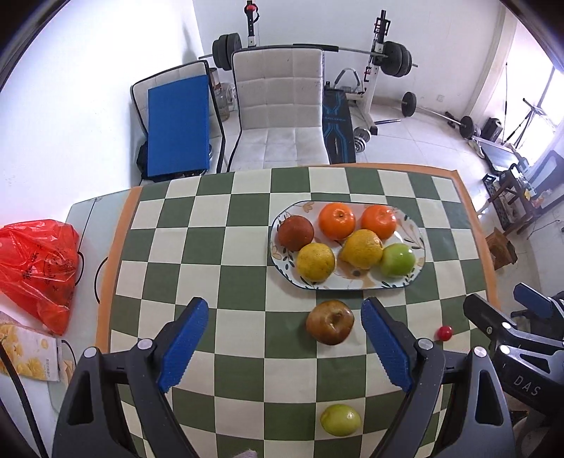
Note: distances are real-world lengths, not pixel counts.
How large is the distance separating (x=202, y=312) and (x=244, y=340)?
9.26 inches

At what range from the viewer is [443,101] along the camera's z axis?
64.01 inches

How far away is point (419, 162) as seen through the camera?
4.805 ft

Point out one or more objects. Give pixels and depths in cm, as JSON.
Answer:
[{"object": "brown apple", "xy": [330, 321], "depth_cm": 26.9}]

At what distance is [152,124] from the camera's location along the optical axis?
0.735 m

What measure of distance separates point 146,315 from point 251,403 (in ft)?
0.790

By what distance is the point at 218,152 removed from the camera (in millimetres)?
926

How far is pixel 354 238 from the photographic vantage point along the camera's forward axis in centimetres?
31.2

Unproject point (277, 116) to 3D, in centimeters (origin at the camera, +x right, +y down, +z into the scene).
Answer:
(-2.8, -59.8, 92.7)

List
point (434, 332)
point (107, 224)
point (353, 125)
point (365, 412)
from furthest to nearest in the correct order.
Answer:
1. point (353, 125)
2. point (107, 224)
3. point (434, 332)
4. point (365, 412)

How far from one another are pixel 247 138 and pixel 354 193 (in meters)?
0.731

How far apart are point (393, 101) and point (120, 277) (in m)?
2.672

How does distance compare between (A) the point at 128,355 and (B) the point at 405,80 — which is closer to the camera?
(A) the point at 128,355

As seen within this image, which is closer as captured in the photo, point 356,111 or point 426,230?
point 426,230

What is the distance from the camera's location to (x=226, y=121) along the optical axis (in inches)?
68.67

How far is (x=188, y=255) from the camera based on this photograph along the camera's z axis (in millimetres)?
375

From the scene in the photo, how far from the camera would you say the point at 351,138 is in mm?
1347

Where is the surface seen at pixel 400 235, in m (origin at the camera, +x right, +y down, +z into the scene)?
(0.221, -0.007, 0.367)
